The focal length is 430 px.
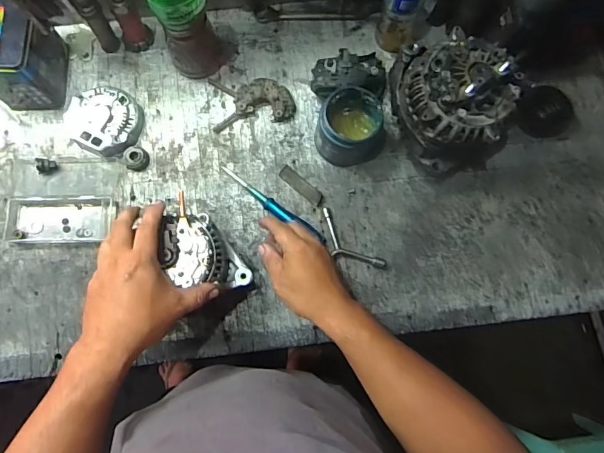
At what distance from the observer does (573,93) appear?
30.57 inches

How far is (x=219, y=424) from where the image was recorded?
375mm

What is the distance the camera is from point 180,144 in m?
0.696

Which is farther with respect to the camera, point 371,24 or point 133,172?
point 371,24

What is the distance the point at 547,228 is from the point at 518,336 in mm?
1145

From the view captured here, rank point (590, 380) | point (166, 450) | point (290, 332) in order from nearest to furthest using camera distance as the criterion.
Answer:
point (166, 450)
point (290, 332)
point (590, 380)

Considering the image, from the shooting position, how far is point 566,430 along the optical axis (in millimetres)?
1590

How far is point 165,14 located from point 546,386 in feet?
5.757

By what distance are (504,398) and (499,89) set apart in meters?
1.497

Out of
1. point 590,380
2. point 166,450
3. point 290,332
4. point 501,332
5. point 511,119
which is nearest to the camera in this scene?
point 166,450

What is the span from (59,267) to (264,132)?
0.389 metres

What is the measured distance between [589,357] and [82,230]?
5.561 feet

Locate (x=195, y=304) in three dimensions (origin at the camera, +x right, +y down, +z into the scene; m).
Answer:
(-0.123, 0.090, 0.494)

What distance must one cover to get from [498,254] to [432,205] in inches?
5.10

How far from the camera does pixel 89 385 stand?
397 mm

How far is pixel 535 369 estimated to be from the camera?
1.668 meters

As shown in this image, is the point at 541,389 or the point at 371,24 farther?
the point at 541,389

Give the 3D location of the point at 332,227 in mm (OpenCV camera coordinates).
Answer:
(48, 1, 686)

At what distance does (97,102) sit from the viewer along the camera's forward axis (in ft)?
2.184

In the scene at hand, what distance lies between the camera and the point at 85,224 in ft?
2.168

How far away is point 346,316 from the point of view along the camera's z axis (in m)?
0.515

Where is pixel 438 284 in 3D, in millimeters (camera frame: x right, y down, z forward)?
(209, 90, 684)
